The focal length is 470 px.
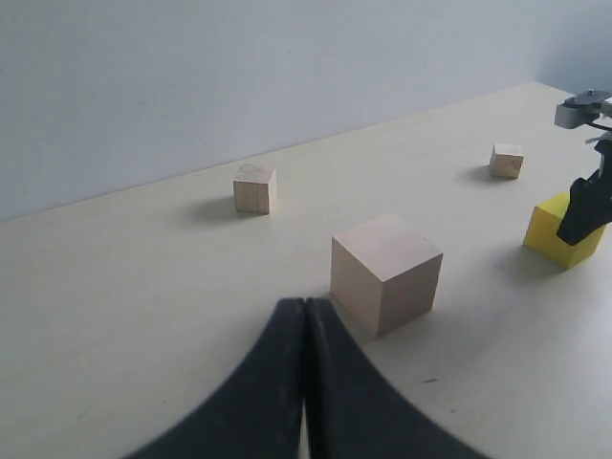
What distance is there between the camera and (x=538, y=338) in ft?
1.552

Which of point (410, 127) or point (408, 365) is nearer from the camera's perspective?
point (408, 365)

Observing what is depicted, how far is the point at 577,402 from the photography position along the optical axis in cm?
41.5

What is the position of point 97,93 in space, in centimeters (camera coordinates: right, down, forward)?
(-27.2, -15.2, 62.5)

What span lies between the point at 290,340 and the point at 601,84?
1440mm

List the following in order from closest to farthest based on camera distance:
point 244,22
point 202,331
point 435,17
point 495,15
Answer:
point 202,331
point 244,22
point 435,17
point 495,15

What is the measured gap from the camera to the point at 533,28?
0.997 meters

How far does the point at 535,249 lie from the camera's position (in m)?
0.588

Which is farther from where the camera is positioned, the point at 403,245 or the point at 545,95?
the point at 545,95

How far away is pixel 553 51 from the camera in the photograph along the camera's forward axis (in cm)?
107.2

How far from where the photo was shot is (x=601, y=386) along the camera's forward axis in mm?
428

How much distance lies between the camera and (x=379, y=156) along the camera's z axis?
2.618ft

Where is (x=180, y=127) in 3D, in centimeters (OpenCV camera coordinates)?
(-18.5, -12.1, 70.8)

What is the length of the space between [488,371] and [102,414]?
34.7 cm

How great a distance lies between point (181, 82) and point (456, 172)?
44.2 centimetres

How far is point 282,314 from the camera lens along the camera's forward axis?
10.5cm

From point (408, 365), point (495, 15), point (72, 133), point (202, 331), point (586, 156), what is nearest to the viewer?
point (408, 365)

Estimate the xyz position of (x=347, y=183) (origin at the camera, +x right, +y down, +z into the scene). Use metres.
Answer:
(0.068, -0.039, 0.728)

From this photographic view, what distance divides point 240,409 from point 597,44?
1359 mm

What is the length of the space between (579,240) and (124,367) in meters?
0.480

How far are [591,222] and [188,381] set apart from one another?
0.430 m

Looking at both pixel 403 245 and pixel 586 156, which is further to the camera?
pixel 586 156

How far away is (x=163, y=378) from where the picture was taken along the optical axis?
1.440 ft
